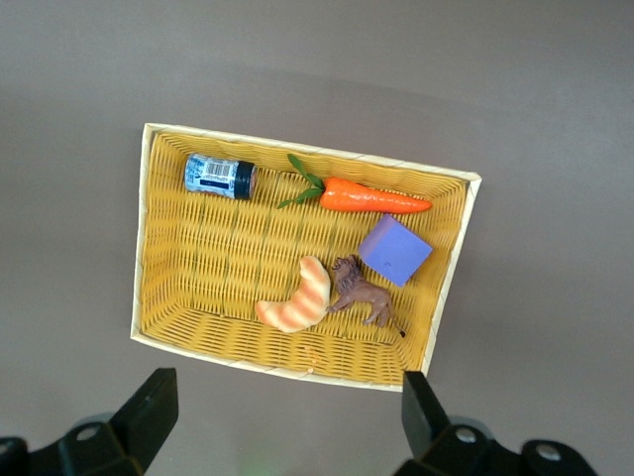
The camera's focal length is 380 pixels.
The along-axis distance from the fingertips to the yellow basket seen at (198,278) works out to 0.38 metres.
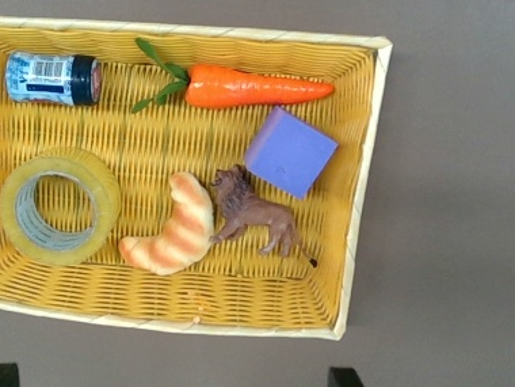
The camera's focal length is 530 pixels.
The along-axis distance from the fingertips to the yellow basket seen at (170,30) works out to 0.31 metres.
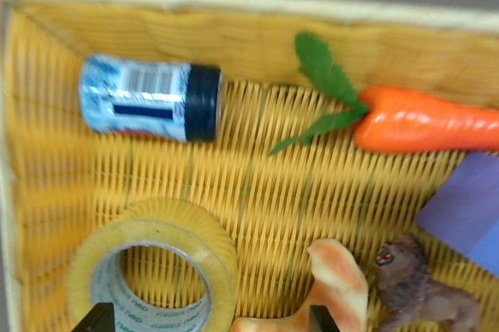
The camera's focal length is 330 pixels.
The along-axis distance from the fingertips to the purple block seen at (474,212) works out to 0.04 metres.
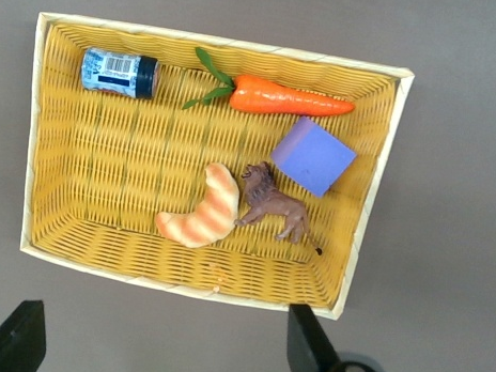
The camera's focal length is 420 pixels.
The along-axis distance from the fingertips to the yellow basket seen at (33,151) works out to 0.31 metres.
